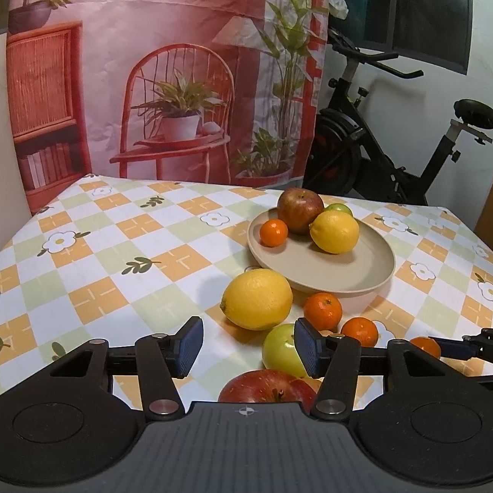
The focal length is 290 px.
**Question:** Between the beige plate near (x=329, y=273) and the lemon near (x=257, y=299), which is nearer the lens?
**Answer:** The lemon.

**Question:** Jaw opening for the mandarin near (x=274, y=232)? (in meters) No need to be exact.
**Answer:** Roughly 0.04 meters.

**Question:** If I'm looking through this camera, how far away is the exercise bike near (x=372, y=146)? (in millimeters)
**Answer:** Roughly 1189 millimeters.

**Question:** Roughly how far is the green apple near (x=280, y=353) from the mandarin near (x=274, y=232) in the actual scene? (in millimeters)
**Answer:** Roughly 185 millimeters.

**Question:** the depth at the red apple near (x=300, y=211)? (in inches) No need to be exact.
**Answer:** Roughly 14 inches.

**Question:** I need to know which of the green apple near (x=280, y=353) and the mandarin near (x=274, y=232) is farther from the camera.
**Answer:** The mandarin.

